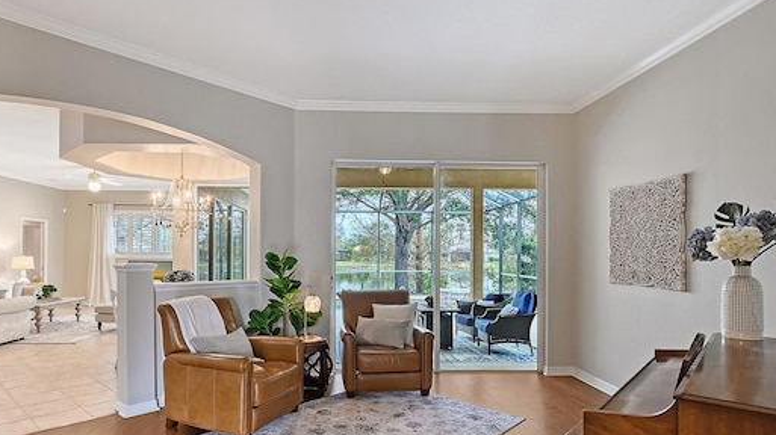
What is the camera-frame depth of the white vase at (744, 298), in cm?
213.7
